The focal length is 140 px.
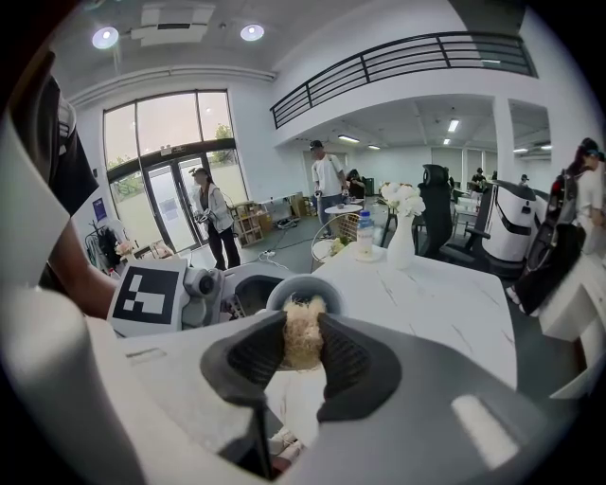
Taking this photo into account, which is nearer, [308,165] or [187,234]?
[187,234]

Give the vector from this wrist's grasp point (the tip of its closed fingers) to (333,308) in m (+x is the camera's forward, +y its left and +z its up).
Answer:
(0.020, -0.034, -0.010)

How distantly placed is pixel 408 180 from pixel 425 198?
5.34 meters

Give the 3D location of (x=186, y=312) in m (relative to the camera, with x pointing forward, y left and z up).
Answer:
(0.107, 0.115, -0.068)

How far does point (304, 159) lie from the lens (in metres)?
4.43

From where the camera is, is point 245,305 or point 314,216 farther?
point 314,216

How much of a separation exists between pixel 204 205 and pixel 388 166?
6.23m

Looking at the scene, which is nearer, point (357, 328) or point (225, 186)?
point (357, 328)

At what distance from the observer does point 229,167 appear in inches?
136.00

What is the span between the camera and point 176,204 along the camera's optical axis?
2.83 meters

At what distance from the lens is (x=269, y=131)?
3.48 metres

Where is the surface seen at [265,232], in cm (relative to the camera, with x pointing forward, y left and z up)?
(338.8, 95.2, 23.3)

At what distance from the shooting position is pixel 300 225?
3.51 metres

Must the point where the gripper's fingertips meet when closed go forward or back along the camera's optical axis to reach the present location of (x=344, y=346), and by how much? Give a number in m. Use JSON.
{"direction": "back", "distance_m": 0.036}

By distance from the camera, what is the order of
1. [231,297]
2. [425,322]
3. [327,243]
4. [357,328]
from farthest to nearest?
[327,243] → [425,322] → [231,297] → [357,328]

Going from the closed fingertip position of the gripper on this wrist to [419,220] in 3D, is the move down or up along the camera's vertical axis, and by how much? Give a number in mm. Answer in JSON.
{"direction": "up", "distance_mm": 292}

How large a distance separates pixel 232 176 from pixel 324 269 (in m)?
4.15

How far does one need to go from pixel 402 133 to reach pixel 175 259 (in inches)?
217.70

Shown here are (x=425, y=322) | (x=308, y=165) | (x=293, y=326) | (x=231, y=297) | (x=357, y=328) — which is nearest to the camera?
(x=357, y=328)

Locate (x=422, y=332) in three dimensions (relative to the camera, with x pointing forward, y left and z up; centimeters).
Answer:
(25.3, -28.6, -21.8)

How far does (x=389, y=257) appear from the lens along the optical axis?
492mm

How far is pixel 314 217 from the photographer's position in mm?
4054

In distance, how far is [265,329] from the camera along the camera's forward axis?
0.257 ft

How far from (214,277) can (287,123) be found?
14.388 feet

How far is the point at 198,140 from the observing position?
8.882ft

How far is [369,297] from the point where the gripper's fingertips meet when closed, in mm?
369

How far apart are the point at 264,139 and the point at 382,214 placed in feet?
12.99
